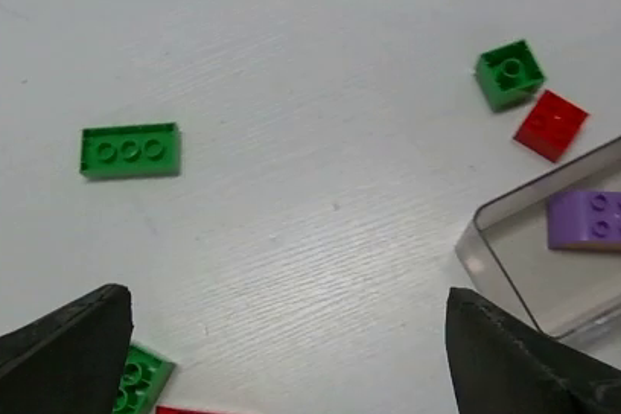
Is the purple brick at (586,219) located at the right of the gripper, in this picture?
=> yes
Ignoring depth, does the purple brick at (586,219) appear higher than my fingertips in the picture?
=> yes
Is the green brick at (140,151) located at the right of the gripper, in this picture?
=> no
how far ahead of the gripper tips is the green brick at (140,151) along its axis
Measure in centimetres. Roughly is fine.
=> roughly 21 cm
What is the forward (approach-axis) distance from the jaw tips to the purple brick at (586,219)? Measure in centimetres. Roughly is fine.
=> roughly 15 cm
